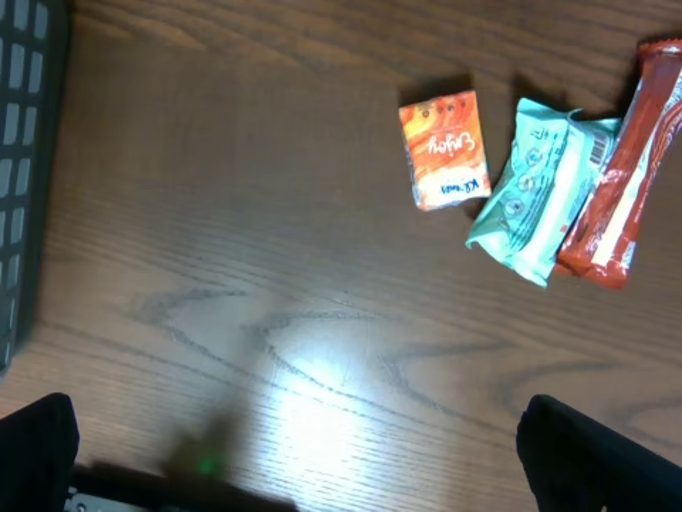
forward reach from the fingertips to the package @ x=563, y=147 (centimeters)	25.1
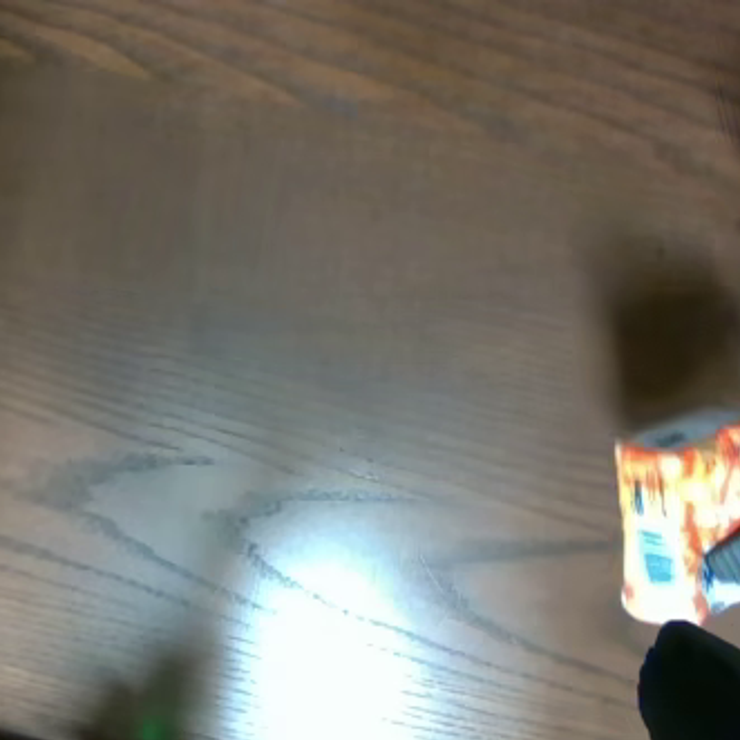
forward reach from the fingertips to the orange box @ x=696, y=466 (centimeters)	14.7
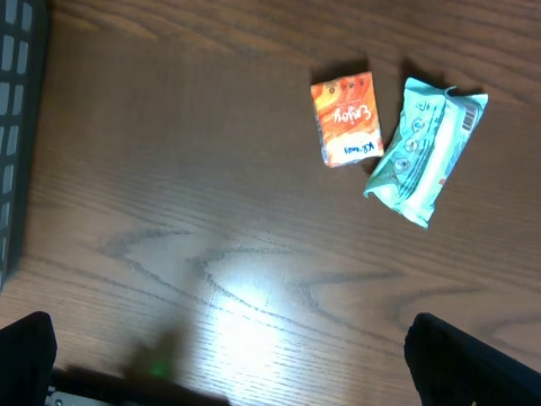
forward reach from the fingertips to the package @ x=441, y=116 (centimeters)	25.1
